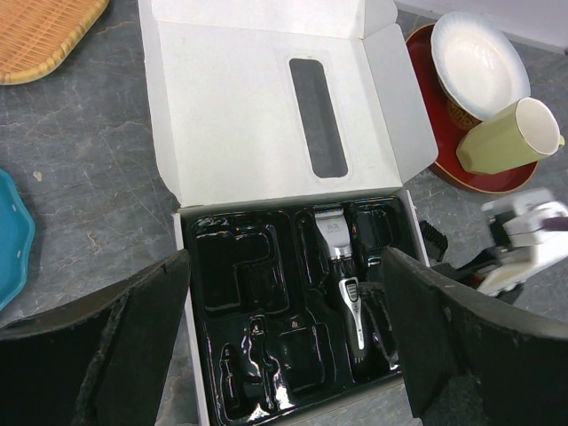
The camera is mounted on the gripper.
Operator: To push the electric hair clipper away from the gripper, which side of it should your hand go on, left or right, as seen from the camera?
Robot: left
Operator: Would a small leftward step of the gripper, as seen by the wrist camera, shrink its side-to-side gap to the electric hair clipper?
Robot: no
